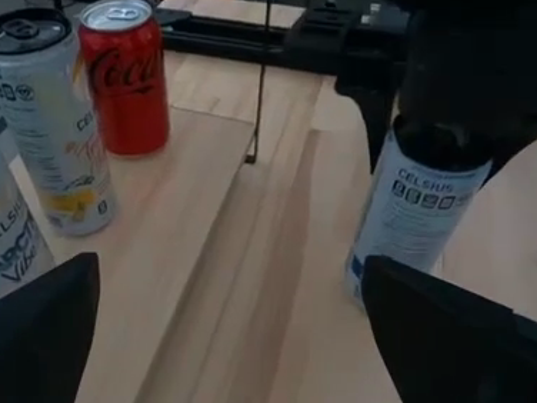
<question>With x increasing rightward, is the step dx from the red can at (x=120, y=30) to the image centre positive?</question>
<answer>Yes.</answer>
<question>If this image were rotated a full 360 degrees, on which side of the silver can at (x=29, y=40) would the red can at (x=120, y=30) be, left or right?</question>
<answer>Right.</answer>
